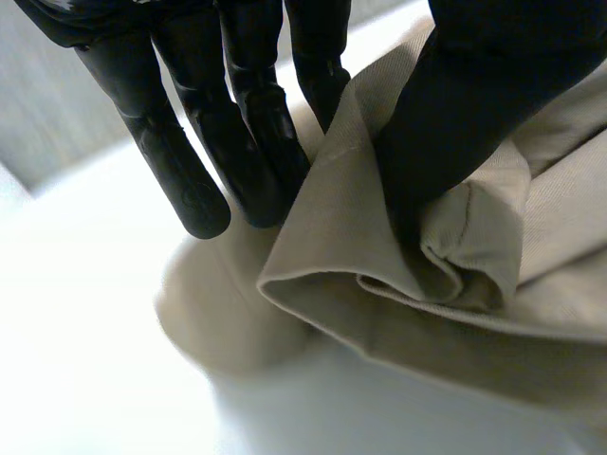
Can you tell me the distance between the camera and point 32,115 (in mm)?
620

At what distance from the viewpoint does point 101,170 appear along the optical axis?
1.961 feet

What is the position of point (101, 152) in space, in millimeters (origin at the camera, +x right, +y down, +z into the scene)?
(-371, -144, 675)

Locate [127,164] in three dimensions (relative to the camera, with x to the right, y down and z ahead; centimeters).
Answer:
(-26.9, -10.1, 56.4)

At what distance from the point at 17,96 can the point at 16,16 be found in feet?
0.386

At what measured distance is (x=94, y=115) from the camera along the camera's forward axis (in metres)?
0.644

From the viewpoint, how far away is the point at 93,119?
0.647 metres

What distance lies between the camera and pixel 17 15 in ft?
1.821

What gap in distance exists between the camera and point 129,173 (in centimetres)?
53.2

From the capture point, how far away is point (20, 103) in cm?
60.8

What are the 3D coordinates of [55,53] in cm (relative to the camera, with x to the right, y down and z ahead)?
(-39.7, -28.3, 58.8)

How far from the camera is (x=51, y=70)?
598 mm

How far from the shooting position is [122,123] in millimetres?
662
